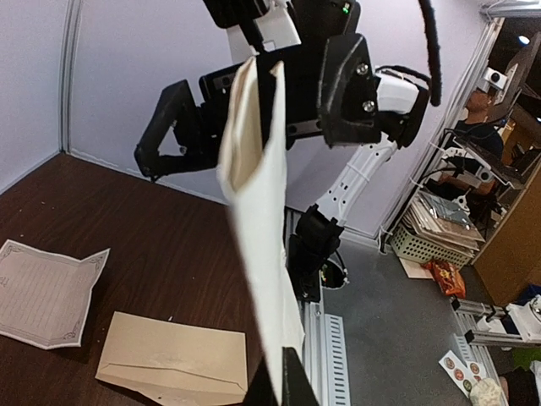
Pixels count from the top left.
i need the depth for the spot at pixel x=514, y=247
approximately 202.5 centimetres
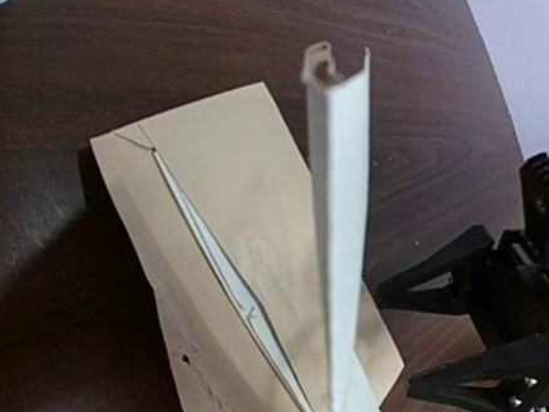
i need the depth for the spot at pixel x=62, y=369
approximately 14.9 centimetres
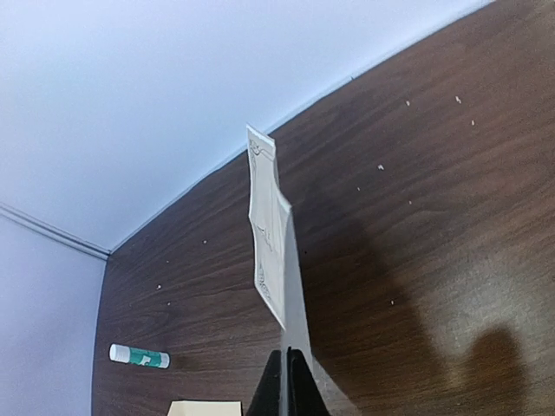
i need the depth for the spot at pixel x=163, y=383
approximately 36.8 centimetres
